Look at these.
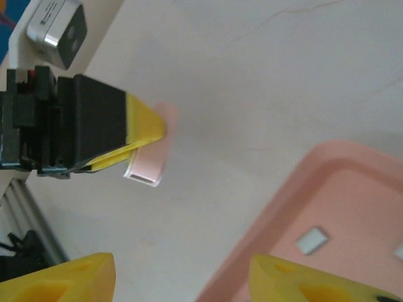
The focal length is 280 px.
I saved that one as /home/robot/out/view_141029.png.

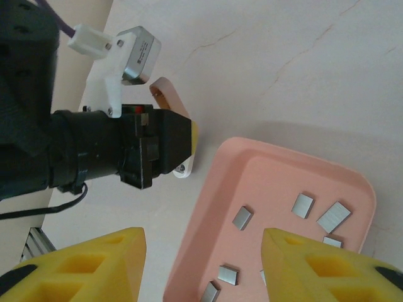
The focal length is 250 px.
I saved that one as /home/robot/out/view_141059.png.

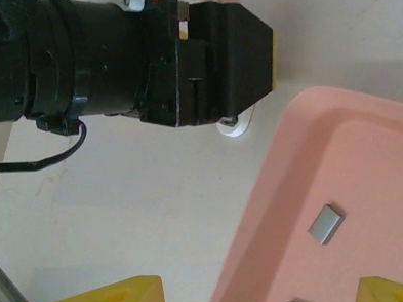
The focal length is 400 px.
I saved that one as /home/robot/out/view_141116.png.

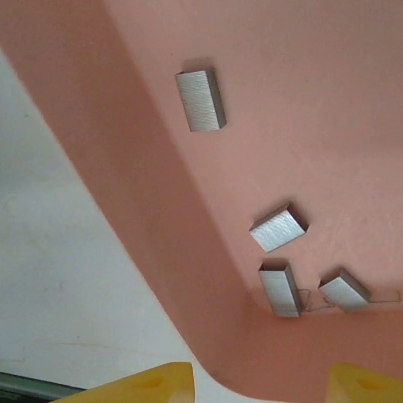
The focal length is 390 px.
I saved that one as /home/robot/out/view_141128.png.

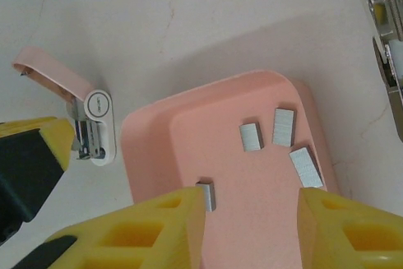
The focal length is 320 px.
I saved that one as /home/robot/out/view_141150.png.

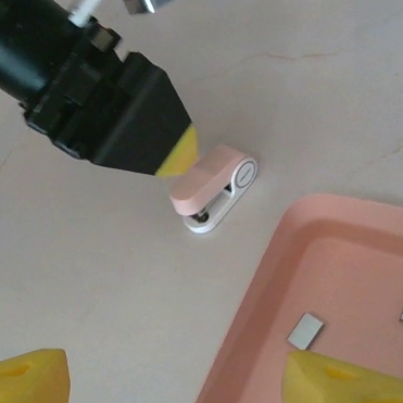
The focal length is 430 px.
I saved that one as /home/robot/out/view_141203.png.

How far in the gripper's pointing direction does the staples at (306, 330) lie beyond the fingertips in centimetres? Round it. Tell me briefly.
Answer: About 12 centimetres, forward only.
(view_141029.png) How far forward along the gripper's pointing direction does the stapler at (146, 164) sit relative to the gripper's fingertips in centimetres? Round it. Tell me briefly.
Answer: Roughly 11 centimetres.
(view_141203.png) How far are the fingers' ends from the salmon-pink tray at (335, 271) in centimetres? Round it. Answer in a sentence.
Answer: The fingertips are 19 centimetres from the salmon-pink tray at (335, 271).
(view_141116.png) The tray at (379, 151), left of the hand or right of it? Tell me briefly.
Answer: Should be right.
